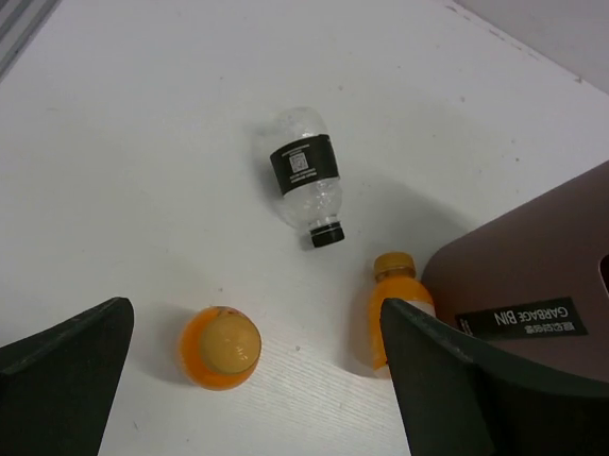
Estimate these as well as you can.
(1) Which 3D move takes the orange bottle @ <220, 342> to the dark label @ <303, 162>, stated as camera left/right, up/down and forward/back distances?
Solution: 0.064 m right; 0.147 m up; 0.087 m forward
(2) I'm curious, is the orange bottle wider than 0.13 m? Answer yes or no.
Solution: no
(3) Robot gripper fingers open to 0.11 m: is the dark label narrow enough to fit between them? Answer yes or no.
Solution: yes
